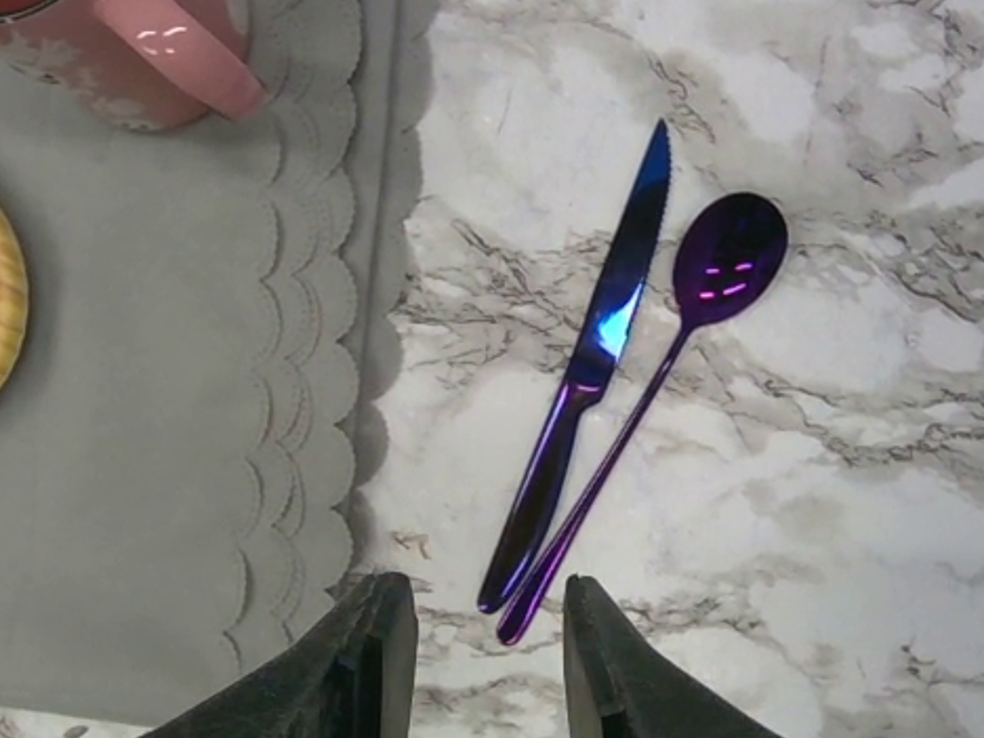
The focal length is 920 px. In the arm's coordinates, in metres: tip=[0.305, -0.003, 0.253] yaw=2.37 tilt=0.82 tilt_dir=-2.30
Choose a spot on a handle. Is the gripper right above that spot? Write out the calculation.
Handle: at (547, 472)
Where the gripper would land: (531, 492)
Gap right in the image ≈ 0.007 m
Gap up in the image ≈ 0.008 m
Image right, in the arm's axes = (cos(yaw), sin(yaw)) = (cos(2.37), sin(2.37)) = (-0.717, 0.697)
Image up, in the arm's axes = (-sin(yaw), cos(yaw)) = (-0.697, -0.717)
Move = gap right * image right + gap up * image up = 0.007 * (-0.717, 0.697) + 0.008 * (-0.697, -0.717) = (-0.011, -0.001) m
New position = tip + move = (0.305, -0.003) + (-0.011, -0.001) = (0.294, -0.004) m
Length of the move = sqrt((-0.011)^2 + (-0.001)^2) = 0.011 m
Lined up (within 0.02 m)? 0.011 < 0.02, so yes
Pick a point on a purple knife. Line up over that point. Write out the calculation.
Purple knife: at (615, 301)
Where the gripper would land: (531, 492)
Gap right in the image ≈ 0.036 m
Gap up in the image ≈ 0.079 m
Image right, in the arm's axes = (cos(yaw), sin(yaw)) = (cos(2.37), sin(2.37)) = (-0.717, 0.697)
Image up, in the arm's axes = (-sin(yaw), cos(yaw)) = (-0.697, -0.717)
Move = gap right * image right + gap up * image up = 0.036 * (-0.717, 0.697) + 0.079 * (-0.697, -0.717) = (-0.081, -0.032) m
New position = tip + move = (0.305, -0.003) + (-0.081, -0.032) = (0.224, -0.035) m
Length of the move = sqrt((-0.081)^2 + (-0.032)^2) = 0.087 m
Lined up already (within 0.02 m)? 0.087 >= 0.02, so no
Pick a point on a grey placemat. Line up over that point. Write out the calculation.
Grey placemat: at (101, 556)
Where the gripper would land: (531, 492)
Gap right in the image ≈ -0.182 m
Gap up in the image ≈ -0.026 m
Image right, in the arm's axes = (cos(yaw), sin(yaw)) = (cos(2.37), sin(2.37)) = (-0.717, 0.697)
Image up, in the arm's axes = (-sin(yaw), cos(yaw)) = (-0.697, -0.717)
Move = gap right * image right + gap up * image up = -0.182 * (-0.717, 0.697) + (-0.026) * (-0.697, -0.717) = (0.149, -0.108) m
New position = tip + move = (0.305, -0.003) + (0.149, -0.108) = (0.454, -0.111) m
Length of the move = sqrt(0.149^2 + (-0.108)^2) = 0.184 m
Lined up already (within 0.02 m)? 0.184 >= 0.02, so no
